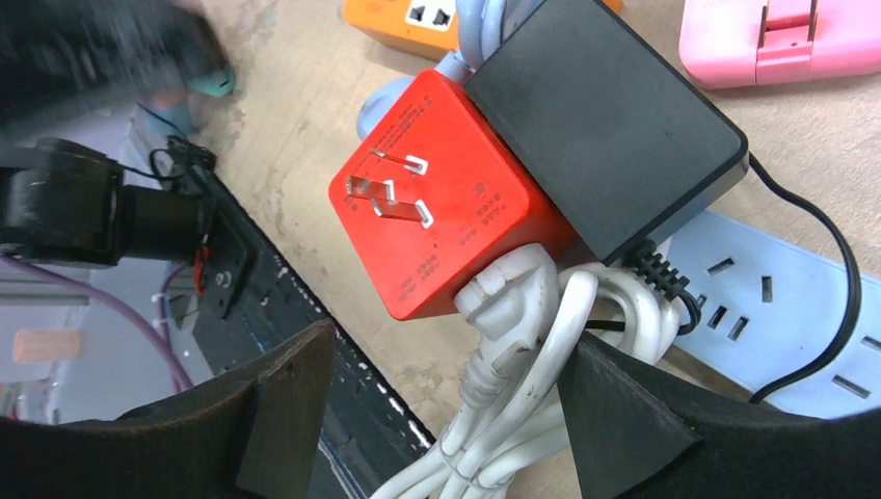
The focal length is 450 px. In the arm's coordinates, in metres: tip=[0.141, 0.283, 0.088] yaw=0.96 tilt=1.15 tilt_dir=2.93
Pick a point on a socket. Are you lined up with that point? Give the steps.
Socket: pixel (769, 288)
Going straight down, the gripper lands at: (549, 337)
Error right in the picture ≈ 0.083 m
Error up in the picture ≈ 0.015 m
Picture right, in the arm's axes = (cos(yaw), sin(yaw)) = (cos(0.96), sin(0.96)) = (0.574, 0.819)
Picture up, in the arm's axes = (-sin(yaw), cos(yaw)) = (-0.819, 0.574)
Move = error right · picture right + error up · picture up = 0.083 · (0.574, 0.819) + 0.015 · (-0.819, 0.574) = (0.035, 0.077) m
New position = tip + move = (0.141, 0.283) + (0.035, 0.077) = (0.176, 0.360) m
Length of the move = √(0.035² + 0.077²) = 0.085 m
Lined up (within 0.02 m)? 0.085 ≥ 0.02, so no
